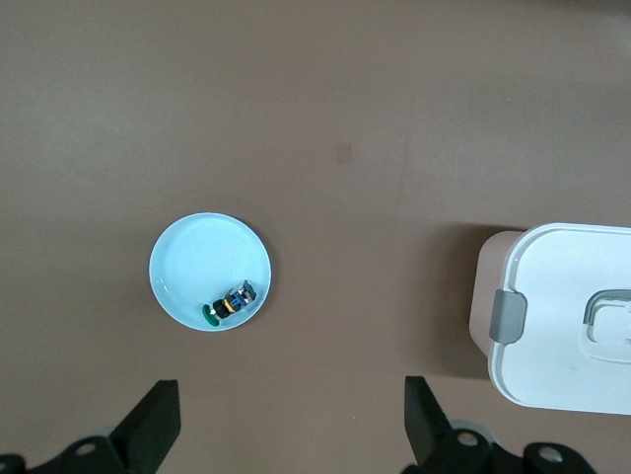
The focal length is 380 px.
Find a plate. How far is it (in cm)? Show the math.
Location: (197, 263)
Endpoints: (149, 272), (271, 272)
Span in the image = 271 - 149 = 122 px
Actual span ≈ 18.7 cm
Depth = focal length * actual span / span in the image = 380 * 18.7 / 122 = 58.2 cm
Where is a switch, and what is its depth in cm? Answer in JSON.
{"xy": [230, 301], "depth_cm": 56.9}
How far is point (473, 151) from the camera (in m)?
0.582
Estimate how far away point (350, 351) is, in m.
0.620
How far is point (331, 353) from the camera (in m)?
0.620
